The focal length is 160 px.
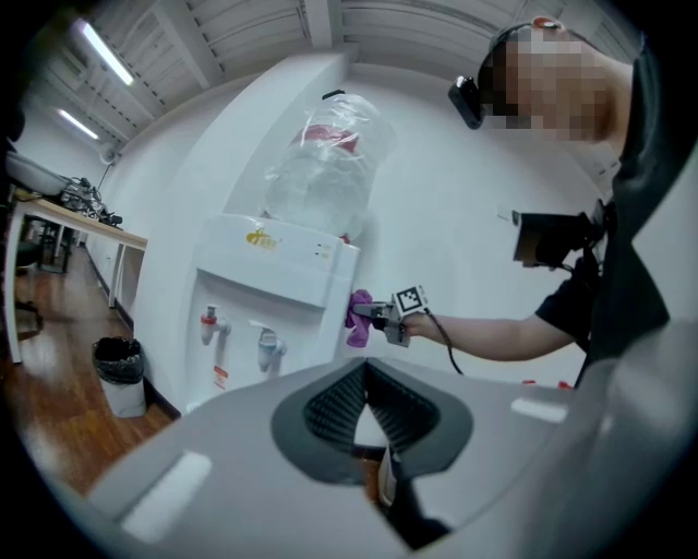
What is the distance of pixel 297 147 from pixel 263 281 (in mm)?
286

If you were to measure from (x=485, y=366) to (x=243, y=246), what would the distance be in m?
0.965

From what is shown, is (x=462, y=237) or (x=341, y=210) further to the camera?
(x=462, y=237)

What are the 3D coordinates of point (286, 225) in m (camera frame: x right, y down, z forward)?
(-0.100, -0.077, 0.224)

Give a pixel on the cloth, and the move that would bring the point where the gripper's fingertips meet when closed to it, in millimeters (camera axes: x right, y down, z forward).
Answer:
(358, 320), offset (2, 65, 337)

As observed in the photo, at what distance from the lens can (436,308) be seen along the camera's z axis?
647 mm

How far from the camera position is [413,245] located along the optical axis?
0.689 meters

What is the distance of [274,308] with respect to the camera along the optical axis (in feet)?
0.781

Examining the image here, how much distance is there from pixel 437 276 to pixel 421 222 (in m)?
0.259

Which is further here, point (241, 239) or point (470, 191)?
point (470, 191)

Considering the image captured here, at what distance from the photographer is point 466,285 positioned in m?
0.654

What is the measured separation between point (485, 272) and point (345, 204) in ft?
2.394

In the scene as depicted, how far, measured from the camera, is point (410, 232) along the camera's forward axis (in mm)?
698

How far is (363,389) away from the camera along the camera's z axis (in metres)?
0.097

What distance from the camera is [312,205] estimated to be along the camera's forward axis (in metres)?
0.298

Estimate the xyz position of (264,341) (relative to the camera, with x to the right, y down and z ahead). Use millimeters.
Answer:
(-115, 81, 186)

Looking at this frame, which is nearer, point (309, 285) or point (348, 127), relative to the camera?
point (309, 285)

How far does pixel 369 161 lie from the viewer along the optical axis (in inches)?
13.91
